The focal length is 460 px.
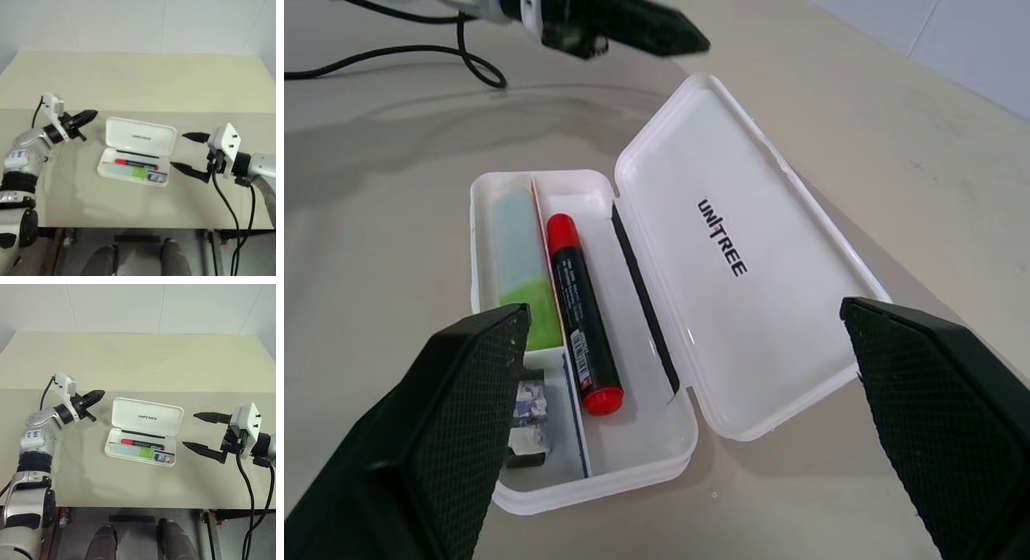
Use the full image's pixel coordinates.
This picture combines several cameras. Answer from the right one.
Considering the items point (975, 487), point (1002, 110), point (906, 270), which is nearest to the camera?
point (975, 487)

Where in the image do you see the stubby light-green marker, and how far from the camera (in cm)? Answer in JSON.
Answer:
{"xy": [519, 274], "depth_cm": 24.7}

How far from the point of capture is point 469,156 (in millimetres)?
319

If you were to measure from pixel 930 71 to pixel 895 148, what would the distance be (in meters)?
0.234

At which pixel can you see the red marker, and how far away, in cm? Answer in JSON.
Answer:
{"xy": [582, 316], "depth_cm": 23.4}

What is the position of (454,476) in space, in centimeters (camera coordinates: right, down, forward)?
(-2.8, 2.8, 6.4)

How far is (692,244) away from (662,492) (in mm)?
119

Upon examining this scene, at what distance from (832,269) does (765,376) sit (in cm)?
5.1

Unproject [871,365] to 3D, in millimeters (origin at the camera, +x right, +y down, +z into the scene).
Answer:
(44, 17, 92)

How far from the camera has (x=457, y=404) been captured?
66 mm

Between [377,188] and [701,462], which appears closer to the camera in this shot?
[701,462]

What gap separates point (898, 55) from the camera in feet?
2.061

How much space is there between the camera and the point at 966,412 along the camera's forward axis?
0.064 metres

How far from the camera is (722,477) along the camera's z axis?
203 millimetres

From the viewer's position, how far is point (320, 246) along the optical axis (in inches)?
9.78

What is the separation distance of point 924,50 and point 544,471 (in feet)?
2.196

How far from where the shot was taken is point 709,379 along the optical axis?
21.0 centimetres

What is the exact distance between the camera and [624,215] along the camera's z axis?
28.0 cm

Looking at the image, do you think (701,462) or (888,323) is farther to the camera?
(701,462)
